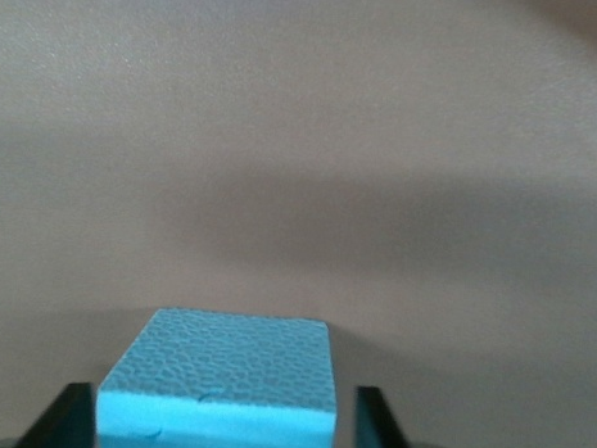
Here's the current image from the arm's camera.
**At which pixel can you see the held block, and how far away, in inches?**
(217, 425), 5 inches

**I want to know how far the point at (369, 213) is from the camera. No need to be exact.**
7 inches.

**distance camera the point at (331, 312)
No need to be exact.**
7 inches.

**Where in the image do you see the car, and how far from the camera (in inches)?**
The camera can't see the car from here.

